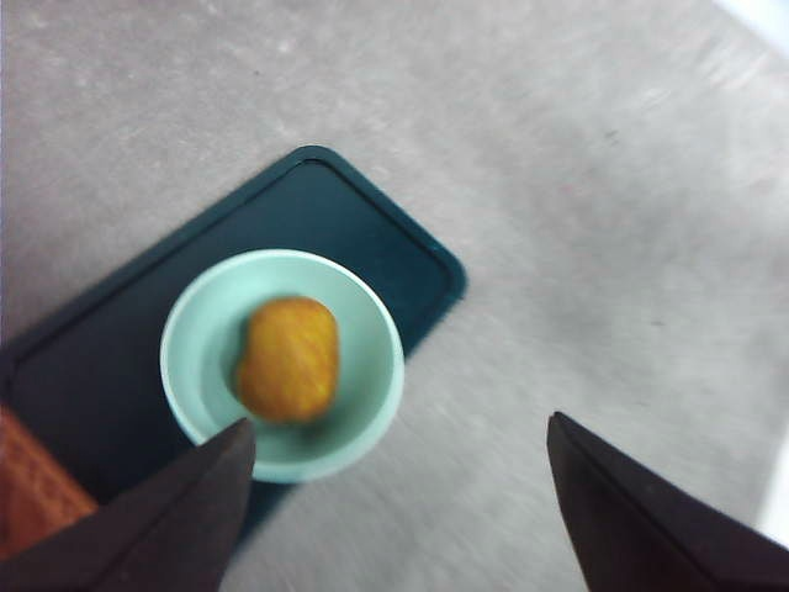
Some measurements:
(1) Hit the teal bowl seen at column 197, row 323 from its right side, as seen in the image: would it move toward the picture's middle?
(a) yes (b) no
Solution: b
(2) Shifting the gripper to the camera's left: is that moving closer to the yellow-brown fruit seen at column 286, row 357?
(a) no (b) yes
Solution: b
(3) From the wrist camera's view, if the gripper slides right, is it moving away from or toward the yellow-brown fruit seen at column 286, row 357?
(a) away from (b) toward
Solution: a
